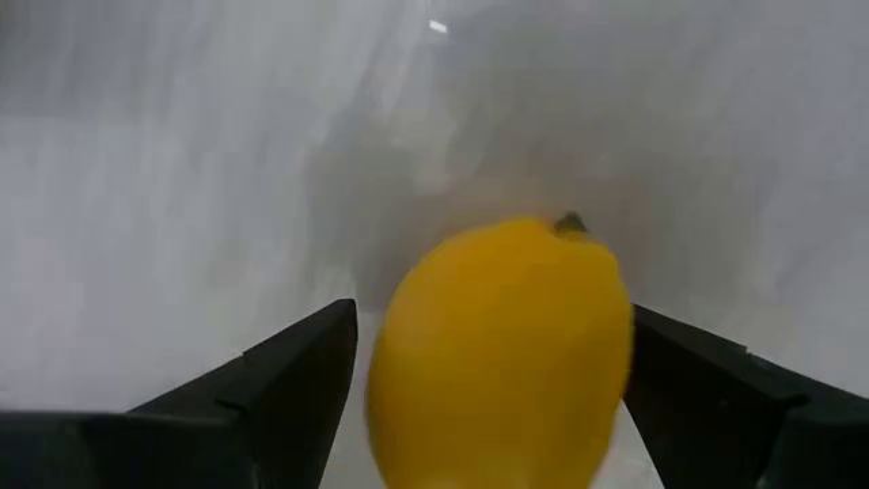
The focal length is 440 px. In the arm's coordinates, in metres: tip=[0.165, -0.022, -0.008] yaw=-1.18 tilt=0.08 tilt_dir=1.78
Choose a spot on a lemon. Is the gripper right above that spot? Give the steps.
Lemon: at (501, 356)
Spot straight below the gripper: (478, 325)
Gap right in the image ≈ 0.004 m
Gap up in the image ≈ 0.012 m (as if seen from straight overhead; perspective puts the point's pixel below the landing spot)
Image right, in the arm's axes = (cos(yaw), sin(yaw)) = (cos(-1.18), sin(-1.18)) = (0.381, -0.925)
Image up, in the arm's axes = (-sin(yaw), cos(yaw)) = (0.925, 0.381)
Move = gap right × image right + gap up × image up = 0.004 × (0.381, -0.925) + 0.012 × (0.925, 0.381) = (0.013, 0.001) m
Target = tip + move = (0.165, -0.022) + (0.013, 0.001) = (0.178, -0.021) m
Distance to move = √(0.013² + 0.001²) = 0.013 m
Lined up (within 0.02 m)? 0.013 < 0.02, so yes
